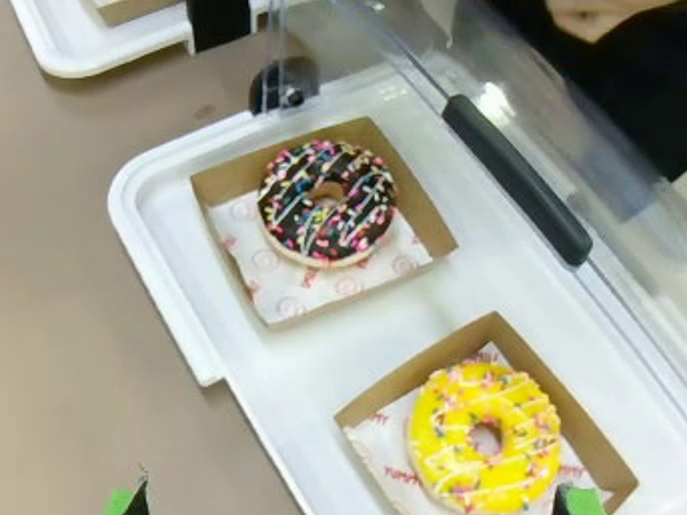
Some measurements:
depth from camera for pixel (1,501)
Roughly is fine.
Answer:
16 inches
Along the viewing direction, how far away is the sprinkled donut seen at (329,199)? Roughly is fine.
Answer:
19 inches
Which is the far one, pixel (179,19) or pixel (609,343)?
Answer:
Pixel (179,19)
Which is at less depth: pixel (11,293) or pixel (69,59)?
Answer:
Pixel (11,293)
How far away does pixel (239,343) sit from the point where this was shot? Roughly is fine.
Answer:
18 inches
